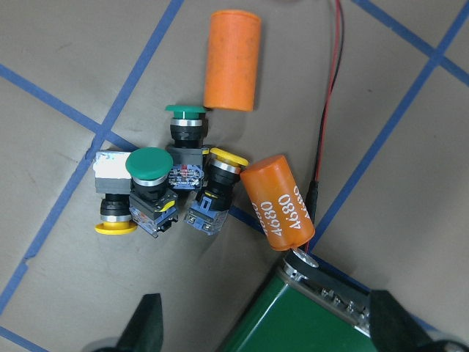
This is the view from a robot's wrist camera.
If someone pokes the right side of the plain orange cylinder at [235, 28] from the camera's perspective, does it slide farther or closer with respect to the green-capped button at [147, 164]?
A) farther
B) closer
B
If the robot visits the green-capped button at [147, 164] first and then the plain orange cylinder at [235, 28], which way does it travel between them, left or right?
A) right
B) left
A
